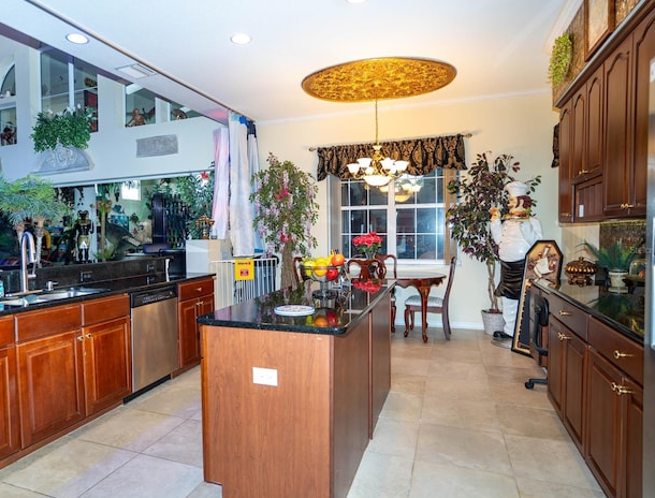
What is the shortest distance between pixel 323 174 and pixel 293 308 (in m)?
3.70

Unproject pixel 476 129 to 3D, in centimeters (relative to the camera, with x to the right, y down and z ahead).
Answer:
(185, -149, 480)

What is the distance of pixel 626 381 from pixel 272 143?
5.08m

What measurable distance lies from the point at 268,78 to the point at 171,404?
325cm

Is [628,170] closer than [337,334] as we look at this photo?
No

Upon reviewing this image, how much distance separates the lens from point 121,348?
2848 mm

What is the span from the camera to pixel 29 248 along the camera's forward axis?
2632 millimetres

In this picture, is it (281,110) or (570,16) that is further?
(281,110)

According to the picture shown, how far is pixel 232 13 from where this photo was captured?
2.84 m

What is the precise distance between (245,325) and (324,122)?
4322 mm

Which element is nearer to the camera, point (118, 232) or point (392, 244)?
point (392, 244)

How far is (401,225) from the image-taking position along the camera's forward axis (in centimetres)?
541

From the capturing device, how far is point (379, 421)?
2.64 m

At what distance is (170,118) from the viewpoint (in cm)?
615

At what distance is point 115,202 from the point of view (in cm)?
678

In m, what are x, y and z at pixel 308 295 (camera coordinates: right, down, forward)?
(-0.11, 0.28, 2.34)

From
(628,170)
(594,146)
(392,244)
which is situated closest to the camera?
(628,170)

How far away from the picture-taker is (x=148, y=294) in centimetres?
311

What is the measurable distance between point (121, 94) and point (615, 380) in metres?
7.47

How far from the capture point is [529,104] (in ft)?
15.1

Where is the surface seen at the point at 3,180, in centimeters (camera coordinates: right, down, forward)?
(-229, -48, 272)

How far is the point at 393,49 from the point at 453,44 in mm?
518

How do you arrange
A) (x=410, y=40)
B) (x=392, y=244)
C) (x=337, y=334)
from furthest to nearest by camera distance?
(x=392, y=244) → (x=410, y=40) → (x=337, y=334)
